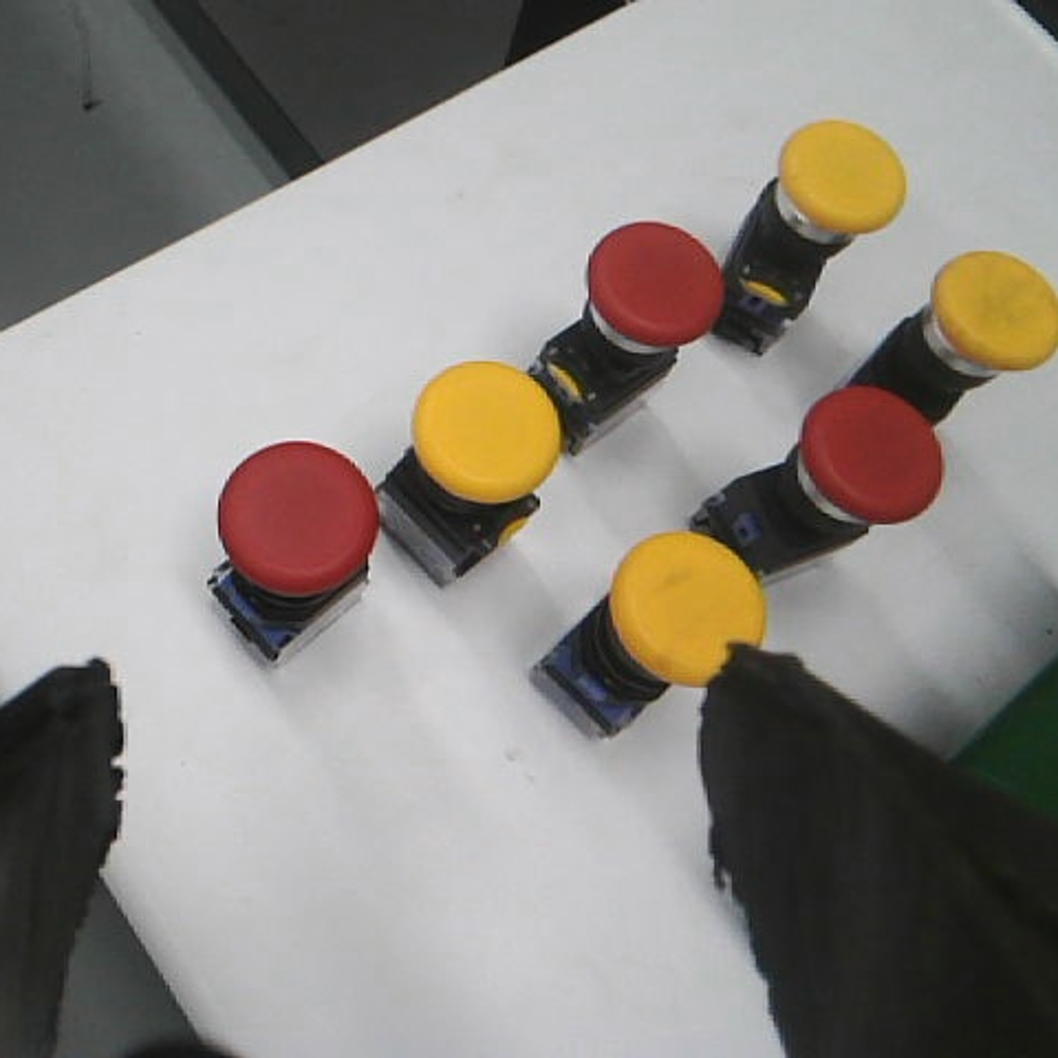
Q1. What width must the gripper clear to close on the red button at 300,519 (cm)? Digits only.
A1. 4

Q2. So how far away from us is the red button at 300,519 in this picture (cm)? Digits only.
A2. 25

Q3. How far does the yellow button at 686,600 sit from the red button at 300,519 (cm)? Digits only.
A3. 9

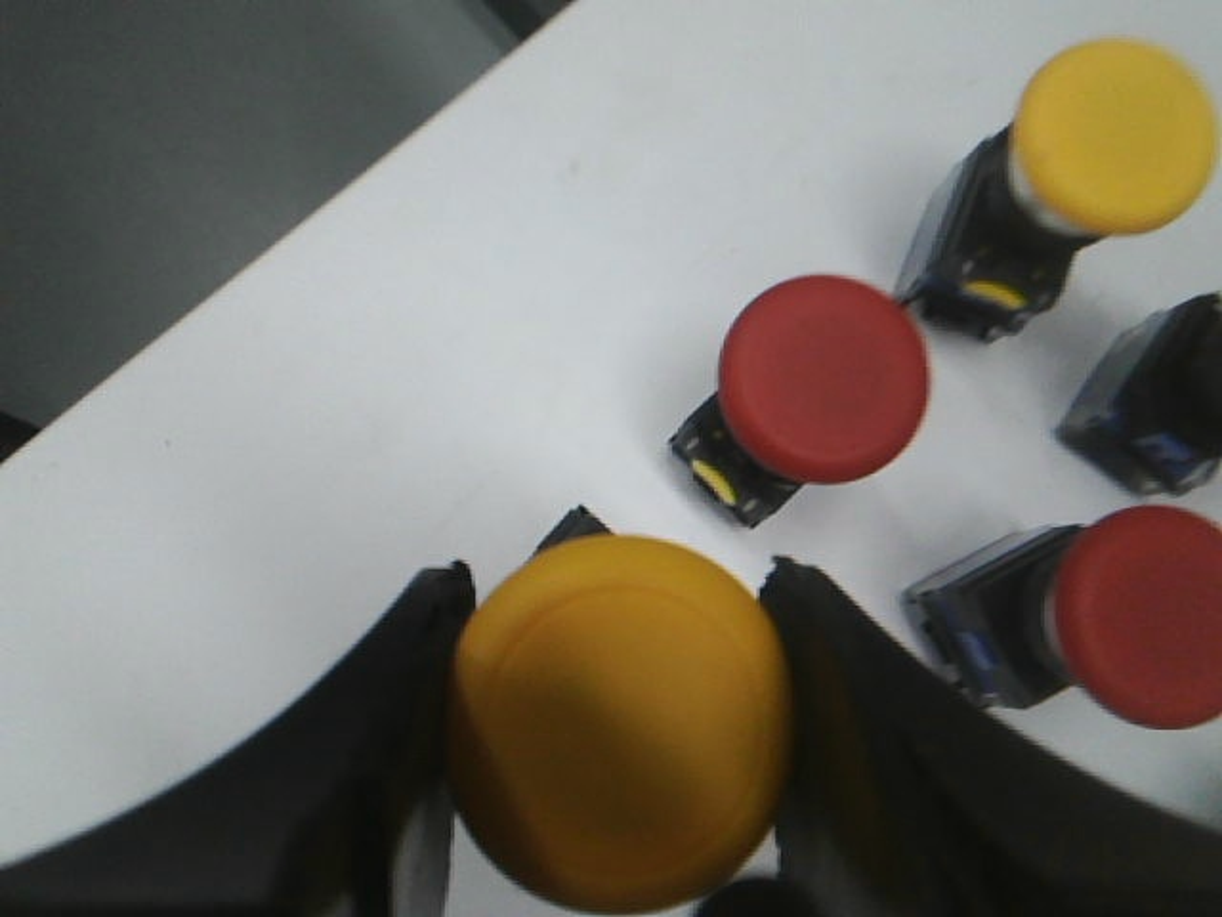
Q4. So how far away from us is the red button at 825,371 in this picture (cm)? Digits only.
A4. 17

